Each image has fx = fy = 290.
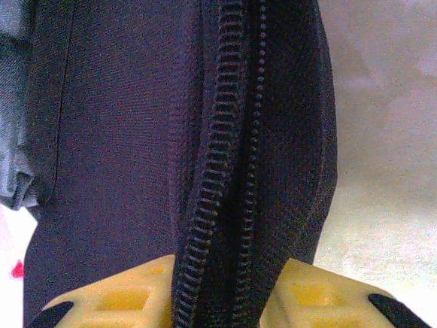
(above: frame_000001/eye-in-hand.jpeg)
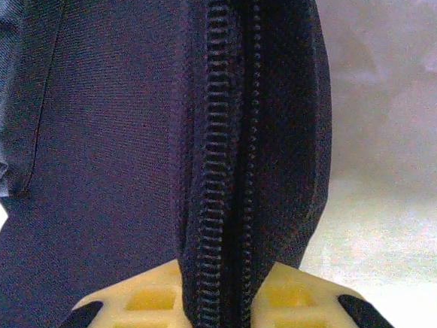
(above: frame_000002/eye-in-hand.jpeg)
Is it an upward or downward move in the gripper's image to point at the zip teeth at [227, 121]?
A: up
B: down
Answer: A: up
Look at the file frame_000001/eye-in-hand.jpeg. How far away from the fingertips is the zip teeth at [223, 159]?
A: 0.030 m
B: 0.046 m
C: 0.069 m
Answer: B: 0.046 m
